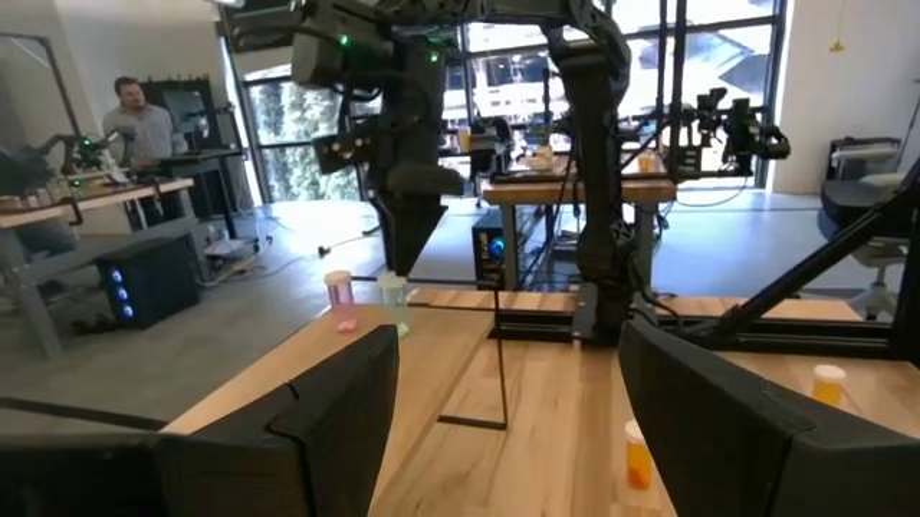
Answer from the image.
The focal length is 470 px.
With respect to the gripper tips, the lateral displacement of the pink bottle at (337, 280) is 5.8 in to the left.
The gripper's remaining advance to be level with the pink bottle at (337, 280) is 14.3 in.
